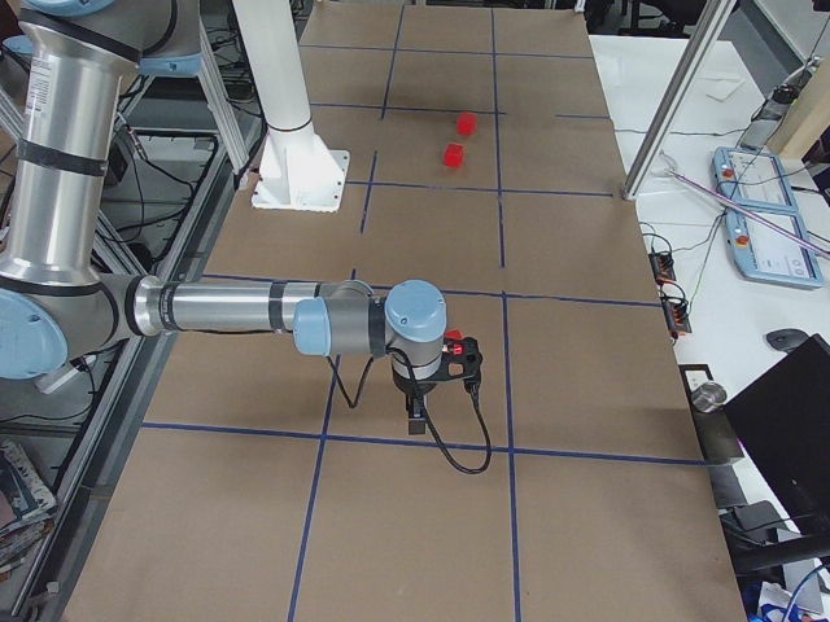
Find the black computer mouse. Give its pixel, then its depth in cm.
(786, 340), 125.9 cm
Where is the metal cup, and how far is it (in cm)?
(707, 397), 108.6 cm
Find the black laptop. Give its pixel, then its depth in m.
(782, 419), 0.858 m
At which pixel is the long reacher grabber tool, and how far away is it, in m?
(700, 187), 1.620 m
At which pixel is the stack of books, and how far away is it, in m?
(35, 509), 1.544 m
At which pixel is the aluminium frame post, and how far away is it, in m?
(710, 22), 1.023 m
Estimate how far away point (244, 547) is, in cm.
90.3
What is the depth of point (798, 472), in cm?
85.3
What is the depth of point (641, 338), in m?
1.164
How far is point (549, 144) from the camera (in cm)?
160.3
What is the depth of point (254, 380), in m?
1.103
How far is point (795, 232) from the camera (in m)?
1.462
